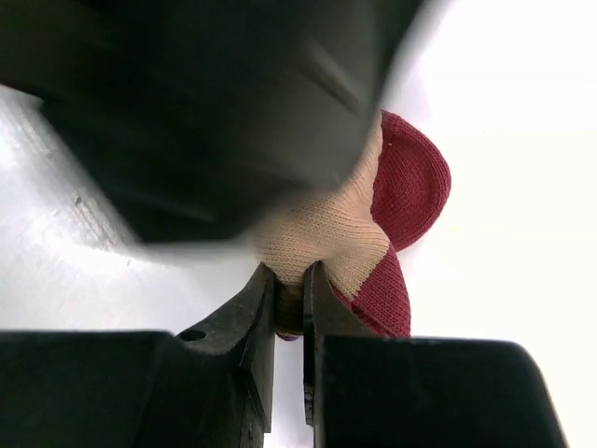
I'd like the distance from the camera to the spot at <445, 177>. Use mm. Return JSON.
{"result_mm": 159}
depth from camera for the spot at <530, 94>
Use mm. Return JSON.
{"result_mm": 203}
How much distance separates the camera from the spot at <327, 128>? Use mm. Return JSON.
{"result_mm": 79}
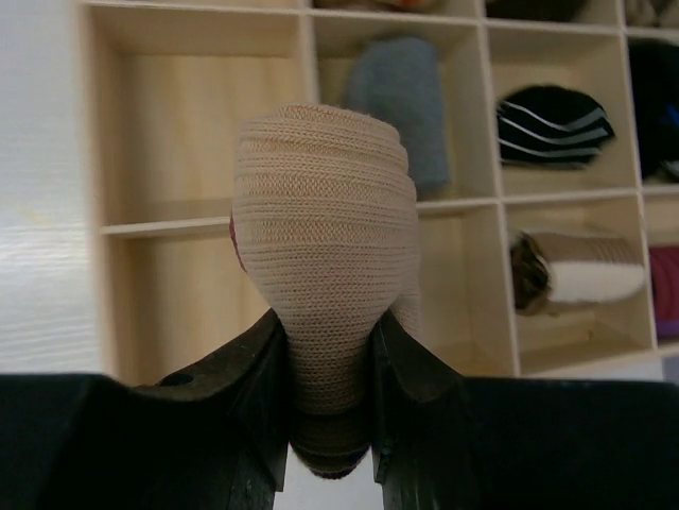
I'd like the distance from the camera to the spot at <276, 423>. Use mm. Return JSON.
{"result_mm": 96}
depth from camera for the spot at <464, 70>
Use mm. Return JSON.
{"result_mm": 263}
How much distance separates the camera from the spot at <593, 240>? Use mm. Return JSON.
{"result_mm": 273}
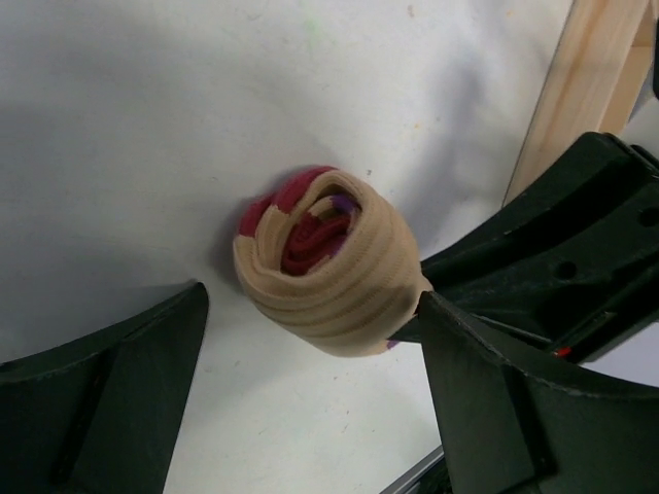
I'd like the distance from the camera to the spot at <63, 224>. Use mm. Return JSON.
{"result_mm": 111}
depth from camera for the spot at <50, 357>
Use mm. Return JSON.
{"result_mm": 81}
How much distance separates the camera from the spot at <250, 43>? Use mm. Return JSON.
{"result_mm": 133}
